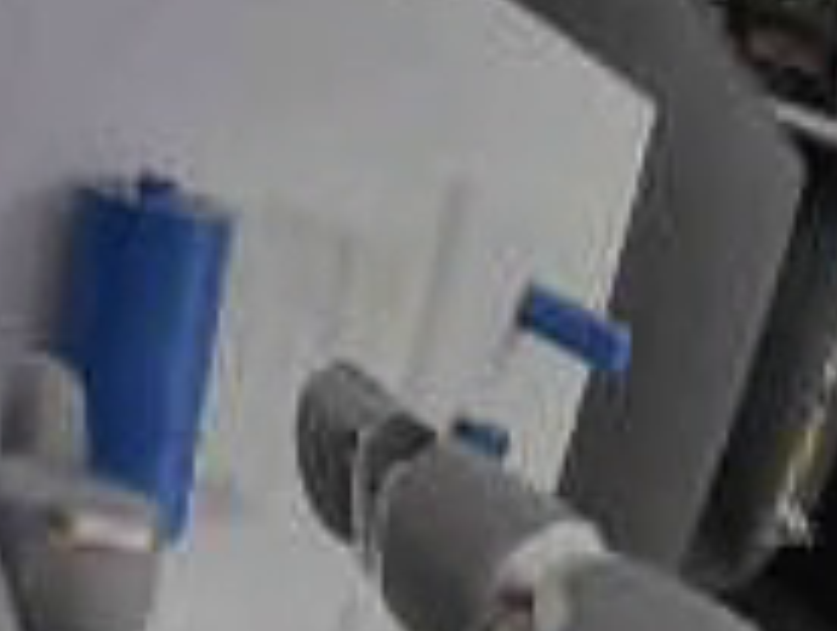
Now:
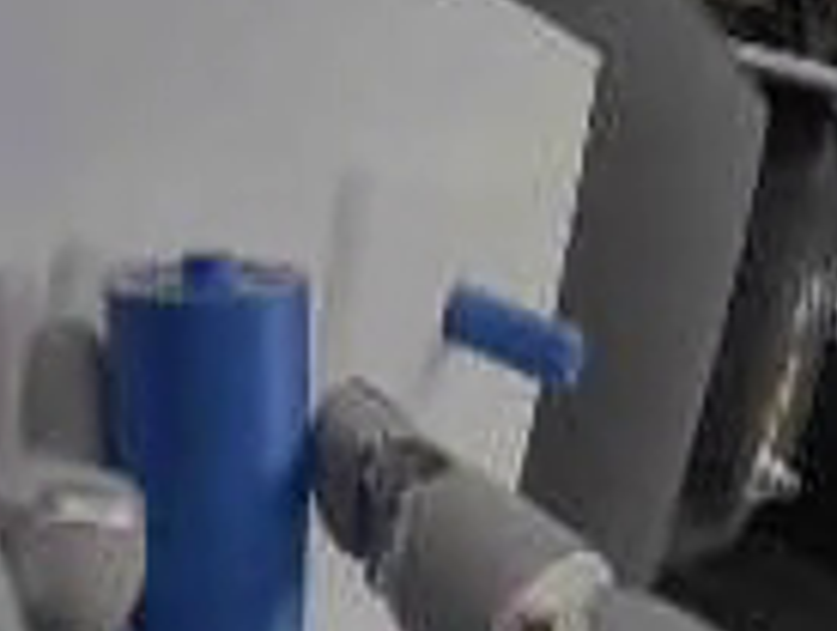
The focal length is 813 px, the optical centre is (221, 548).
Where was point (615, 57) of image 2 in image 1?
[669, 108]
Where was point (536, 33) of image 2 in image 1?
[598, 79]
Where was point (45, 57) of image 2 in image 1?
[250, 51]
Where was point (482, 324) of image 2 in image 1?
[542, 312]
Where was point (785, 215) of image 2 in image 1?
[818, 274]
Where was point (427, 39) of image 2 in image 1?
[515, 76]
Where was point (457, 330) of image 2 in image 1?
[521, 318]
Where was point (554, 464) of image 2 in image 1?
[598, 459]
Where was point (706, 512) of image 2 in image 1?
[724, 551]
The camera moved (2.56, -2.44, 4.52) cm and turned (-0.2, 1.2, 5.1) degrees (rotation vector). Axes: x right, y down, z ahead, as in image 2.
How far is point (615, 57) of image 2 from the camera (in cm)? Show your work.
Match in image 1: (669, 108)
Lens distortion: too large to triangulate
Estimated depth: about 29.7 cm
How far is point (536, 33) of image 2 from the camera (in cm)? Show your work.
Match in image 1: (598, 79)
Lens distortion: too large to triangulate
Estimated depth: about 24.2 cm
